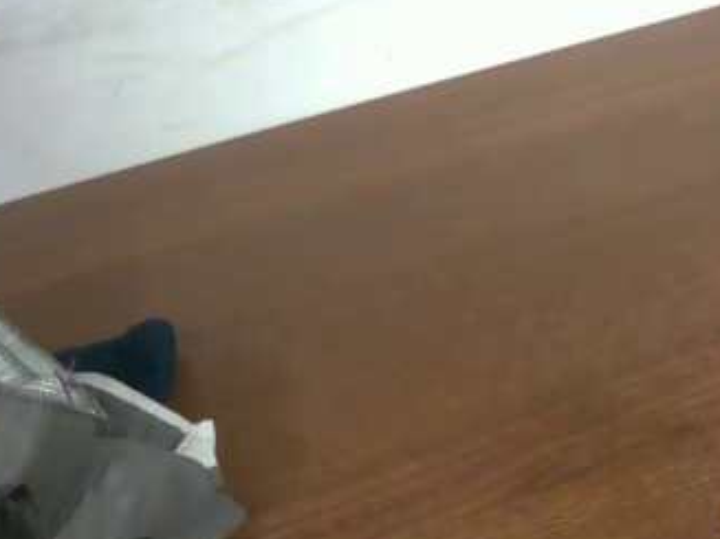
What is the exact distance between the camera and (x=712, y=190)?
0.417 m

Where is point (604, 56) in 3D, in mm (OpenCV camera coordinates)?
(210, -183, 601)

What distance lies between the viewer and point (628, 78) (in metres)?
0.558

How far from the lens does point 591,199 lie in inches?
17.08

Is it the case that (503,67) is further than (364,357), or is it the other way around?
(503,67)

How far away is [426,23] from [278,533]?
449mm

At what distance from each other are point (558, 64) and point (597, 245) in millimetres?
265

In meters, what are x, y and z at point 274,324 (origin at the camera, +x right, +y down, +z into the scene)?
(-0.047, 0.030, 0.400)

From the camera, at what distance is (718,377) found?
0.306m

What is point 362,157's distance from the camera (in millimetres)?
540

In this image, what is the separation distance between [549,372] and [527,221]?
0.422ft

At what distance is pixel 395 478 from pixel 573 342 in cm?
11.0

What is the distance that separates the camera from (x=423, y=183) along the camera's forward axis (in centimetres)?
48.9

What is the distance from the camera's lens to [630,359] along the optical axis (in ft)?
1.065

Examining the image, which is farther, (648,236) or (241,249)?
(241,249)

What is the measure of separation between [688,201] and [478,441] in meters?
0.212

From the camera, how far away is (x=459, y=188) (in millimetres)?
477

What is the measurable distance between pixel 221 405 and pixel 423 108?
328 millimetres

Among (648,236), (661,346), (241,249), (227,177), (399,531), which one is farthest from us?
(227,177)

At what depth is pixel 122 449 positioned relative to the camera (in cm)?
25.9

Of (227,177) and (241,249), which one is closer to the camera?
(241,249)

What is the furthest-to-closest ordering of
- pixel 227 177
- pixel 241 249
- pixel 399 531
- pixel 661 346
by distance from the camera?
pixel 227 177 > pixel 241 249 > pixel 661 346 > pixel 399 531

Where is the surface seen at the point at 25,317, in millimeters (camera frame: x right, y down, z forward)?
(-209, 30, 457)
